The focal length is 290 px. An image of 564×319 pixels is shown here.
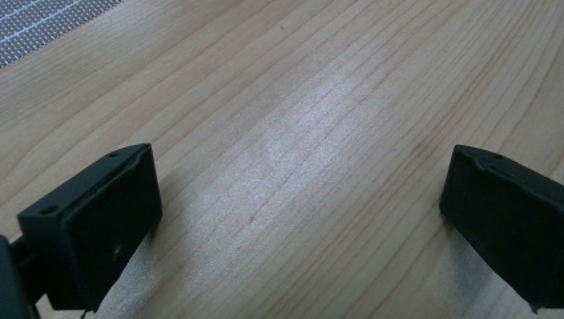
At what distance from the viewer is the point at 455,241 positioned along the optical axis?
0.307 feet

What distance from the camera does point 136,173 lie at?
0.070 metres

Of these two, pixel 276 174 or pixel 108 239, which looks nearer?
pixel 108 239

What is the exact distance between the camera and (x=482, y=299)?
0.087 metres

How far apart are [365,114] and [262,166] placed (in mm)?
44

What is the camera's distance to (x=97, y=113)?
4.30 inches

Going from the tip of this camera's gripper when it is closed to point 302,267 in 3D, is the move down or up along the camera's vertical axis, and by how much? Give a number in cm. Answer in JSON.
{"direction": "down", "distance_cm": 3.2}

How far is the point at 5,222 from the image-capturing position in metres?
0.093

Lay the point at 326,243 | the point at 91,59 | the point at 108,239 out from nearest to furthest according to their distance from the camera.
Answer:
the point at 108,239, the point at 326,243, the point at 91,59

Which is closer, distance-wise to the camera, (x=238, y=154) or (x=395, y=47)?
(x=238, y=154)

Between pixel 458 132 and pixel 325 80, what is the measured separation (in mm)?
54

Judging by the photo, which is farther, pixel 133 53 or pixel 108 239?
pixel 133 53

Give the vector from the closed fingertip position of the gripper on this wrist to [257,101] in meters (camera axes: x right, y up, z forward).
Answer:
(-0.019, 0.025, 0.001)

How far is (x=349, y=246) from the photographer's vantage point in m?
0.092

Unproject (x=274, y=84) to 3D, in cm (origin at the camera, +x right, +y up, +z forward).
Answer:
(-0.3, 3.0, 11.6)

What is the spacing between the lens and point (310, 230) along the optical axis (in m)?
0.094

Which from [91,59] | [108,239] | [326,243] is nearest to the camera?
[108,239]

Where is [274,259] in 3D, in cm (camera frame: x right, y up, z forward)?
(-0.2, -3.1, 9.1)

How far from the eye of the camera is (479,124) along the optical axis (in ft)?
0.361

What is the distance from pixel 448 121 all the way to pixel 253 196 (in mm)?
79

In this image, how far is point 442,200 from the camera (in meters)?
0.096

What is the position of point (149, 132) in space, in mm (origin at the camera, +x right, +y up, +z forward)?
(-49, 10, 107)

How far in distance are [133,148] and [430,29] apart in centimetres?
13.0

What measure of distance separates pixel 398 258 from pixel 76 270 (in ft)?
0.279

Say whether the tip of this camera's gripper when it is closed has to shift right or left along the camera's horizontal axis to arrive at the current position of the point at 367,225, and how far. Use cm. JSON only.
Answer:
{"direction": "right", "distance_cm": 1.8}

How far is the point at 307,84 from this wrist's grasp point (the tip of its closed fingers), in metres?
0.032
